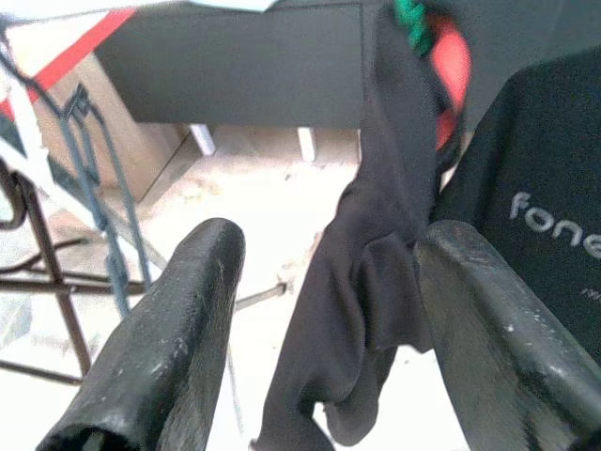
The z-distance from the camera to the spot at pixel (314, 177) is 48.3 inches.
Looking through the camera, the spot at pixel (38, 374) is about 30.9 inches away.
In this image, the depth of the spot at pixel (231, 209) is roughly 46.8 inches.
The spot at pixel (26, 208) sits 25.8 inches from the camera.
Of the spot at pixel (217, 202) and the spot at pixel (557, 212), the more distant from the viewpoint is the spot at pixel (217, 202).
